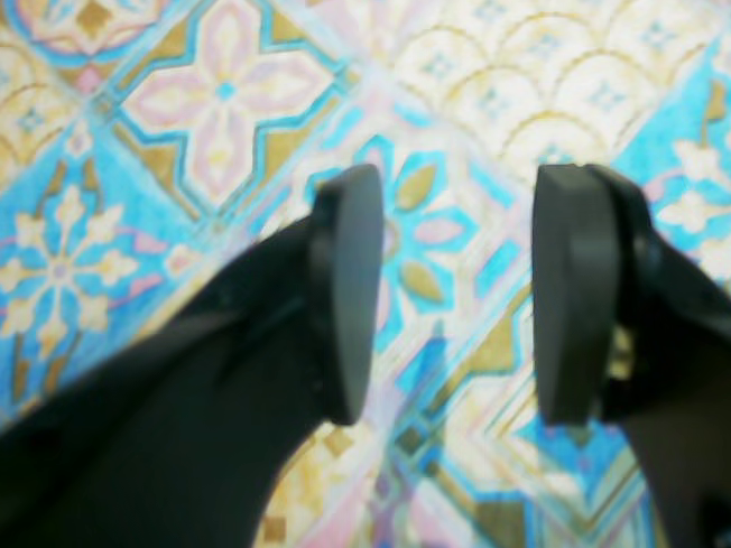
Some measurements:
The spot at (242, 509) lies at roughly 0.09 metres from the camera.
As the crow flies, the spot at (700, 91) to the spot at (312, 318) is 0.17 metres.
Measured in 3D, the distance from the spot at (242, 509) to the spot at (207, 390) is 0.02 metres.
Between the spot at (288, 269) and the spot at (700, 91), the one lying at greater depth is the spot at (700, 91).
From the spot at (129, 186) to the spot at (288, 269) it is 0.18 metres.
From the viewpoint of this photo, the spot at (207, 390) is 0.08 metres away.
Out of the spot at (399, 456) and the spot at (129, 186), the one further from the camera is the spot at (129, 186).
